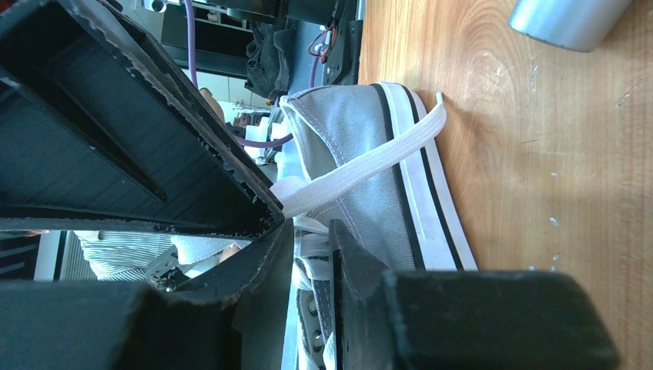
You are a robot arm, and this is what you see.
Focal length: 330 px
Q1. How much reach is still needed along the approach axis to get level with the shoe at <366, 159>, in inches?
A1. 0.4 inches

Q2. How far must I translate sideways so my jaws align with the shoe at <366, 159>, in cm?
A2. right by 2.3 centimeters

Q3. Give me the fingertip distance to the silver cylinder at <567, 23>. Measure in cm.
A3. 11.2 centimeters

